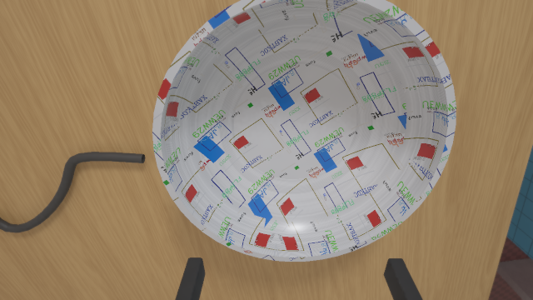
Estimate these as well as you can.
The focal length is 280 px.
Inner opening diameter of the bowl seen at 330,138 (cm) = 15.8
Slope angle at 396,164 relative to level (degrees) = 49
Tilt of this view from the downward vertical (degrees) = 26
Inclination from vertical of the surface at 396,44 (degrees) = 30
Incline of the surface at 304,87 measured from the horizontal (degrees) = 0
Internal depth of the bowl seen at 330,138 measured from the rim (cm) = 4.2
